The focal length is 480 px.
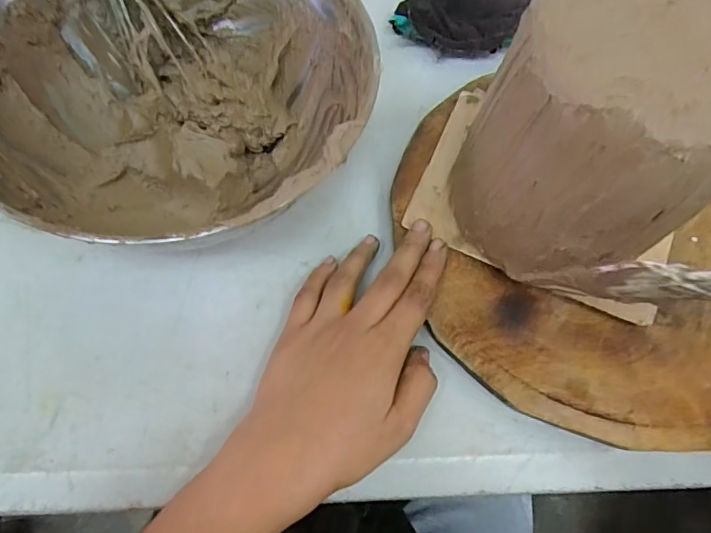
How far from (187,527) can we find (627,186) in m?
0.26

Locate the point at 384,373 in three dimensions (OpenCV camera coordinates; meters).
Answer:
(0.015, 0.057, 0.260)

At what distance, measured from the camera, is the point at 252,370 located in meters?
0.29

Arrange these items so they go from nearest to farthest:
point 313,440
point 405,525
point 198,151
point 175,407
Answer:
point 313,440, point 175,407, point 198,151, point 405,525

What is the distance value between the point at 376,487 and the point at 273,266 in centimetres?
14.9

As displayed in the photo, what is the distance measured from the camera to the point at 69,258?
302 mm

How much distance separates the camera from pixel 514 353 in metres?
0.30

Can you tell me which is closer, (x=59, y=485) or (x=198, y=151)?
(x=59, y=485)

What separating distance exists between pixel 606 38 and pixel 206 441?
0.28 metres

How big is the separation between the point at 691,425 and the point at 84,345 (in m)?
0.36

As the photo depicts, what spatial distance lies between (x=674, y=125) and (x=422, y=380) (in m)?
0.16

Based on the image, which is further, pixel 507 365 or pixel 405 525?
pixel 405 525

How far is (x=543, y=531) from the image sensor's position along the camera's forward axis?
94.5 cm

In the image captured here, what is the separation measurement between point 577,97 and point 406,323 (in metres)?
0.14

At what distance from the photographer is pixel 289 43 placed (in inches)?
13.66

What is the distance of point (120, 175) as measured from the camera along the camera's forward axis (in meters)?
0.32

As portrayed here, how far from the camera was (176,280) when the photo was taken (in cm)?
30.8

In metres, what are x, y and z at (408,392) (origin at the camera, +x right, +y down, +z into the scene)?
(0.028, 0.069, 0.266)

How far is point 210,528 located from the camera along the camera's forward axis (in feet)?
0.73

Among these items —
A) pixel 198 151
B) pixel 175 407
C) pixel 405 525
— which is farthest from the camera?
pixel 405 525

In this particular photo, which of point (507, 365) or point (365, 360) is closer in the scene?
point (365, 360)

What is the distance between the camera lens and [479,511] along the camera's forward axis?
48.2cm

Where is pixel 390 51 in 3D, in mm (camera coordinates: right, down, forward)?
(29, -181, 413)
